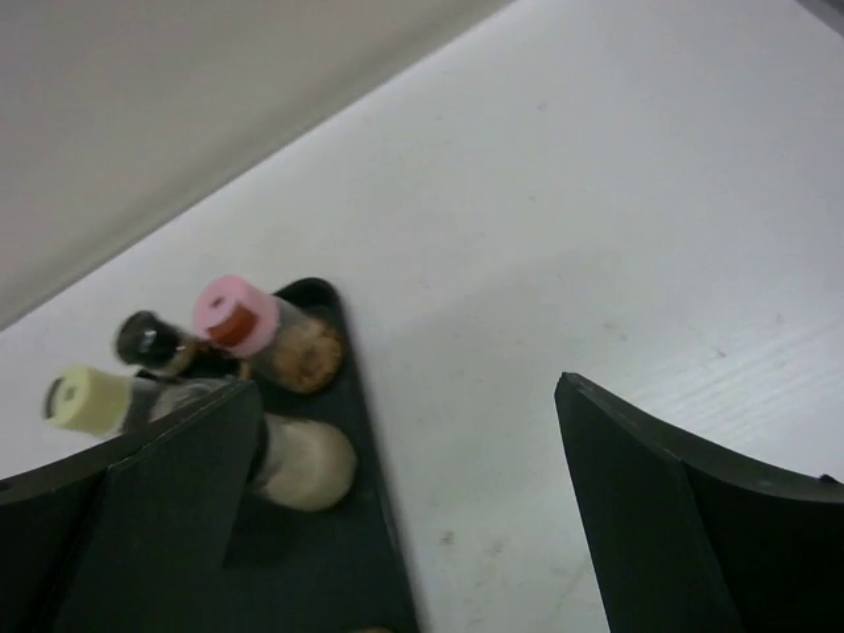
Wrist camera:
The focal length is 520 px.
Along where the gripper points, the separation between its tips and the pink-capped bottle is 0.142 m.
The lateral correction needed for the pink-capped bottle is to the left.
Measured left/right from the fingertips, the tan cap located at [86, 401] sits 0.233 m left.
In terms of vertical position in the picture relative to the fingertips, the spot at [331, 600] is further down.
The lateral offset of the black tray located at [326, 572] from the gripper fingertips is 0.062 m left.
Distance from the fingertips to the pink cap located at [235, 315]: 0.216 m.
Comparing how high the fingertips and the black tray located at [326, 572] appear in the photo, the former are higher.
